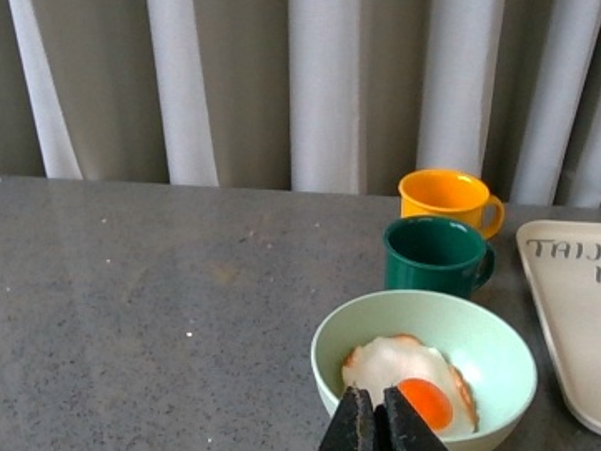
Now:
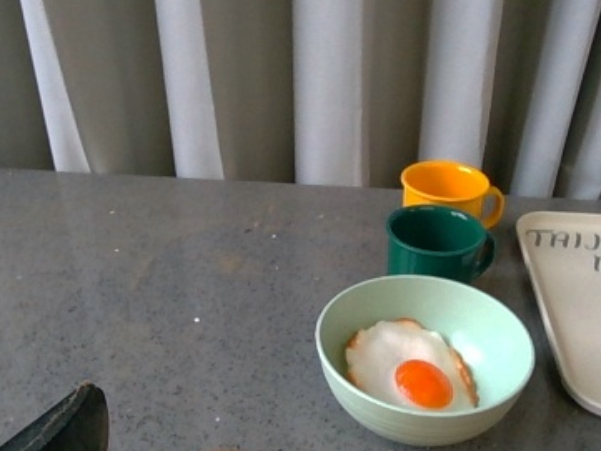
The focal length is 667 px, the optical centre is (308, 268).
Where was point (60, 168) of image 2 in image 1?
[51, 175]
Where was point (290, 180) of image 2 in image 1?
[286, 187]
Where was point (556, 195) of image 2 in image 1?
[557, 203]
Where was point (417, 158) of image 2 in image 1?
[415, 166]
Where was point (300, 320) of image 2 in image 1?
[295, 334]
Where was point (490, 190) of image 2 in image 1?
[489, 200]
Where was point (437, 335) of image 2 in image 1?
[435, 352]
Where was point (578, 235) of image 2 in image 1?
[579, 245]
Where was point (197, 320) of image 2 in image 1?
[190, 334]
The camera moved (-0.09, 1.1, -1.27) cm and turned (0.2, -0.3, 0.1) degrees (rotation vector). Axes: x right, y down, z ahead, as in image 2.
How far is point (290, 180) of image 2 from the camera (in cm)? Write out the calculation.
Same point in image 1: (286, 187)
Lens distortion: small
With the camera's turn undone = (286, 187) rotated by (-0.2, 0.3, -0.1) degrees = (289, 189)
Shift in y = 189 - 180 = 9 px, too small to triangulate
Depth ≈ 75.2 cm
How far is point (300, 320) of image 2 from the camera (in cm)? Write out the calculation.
Same point in image 1: (295, 334)
Lens distortion: small
With the camera's turn undone = (295, 334) rotated by (-0.2, 0.3, -0.1) degrees = (299, 336)
Shift in y = 336 - 320 = 16 px
Pixels from centre = 336 - 268 = 68 px
Depth = (focal length * move down - pixels from centre * move ahead) / shift = (667 * 1.1 - 68 * (-1.27)) / 16 = (733.7 - (-86.36)) / 16 = 820.06 / 16 = 51.3 cm
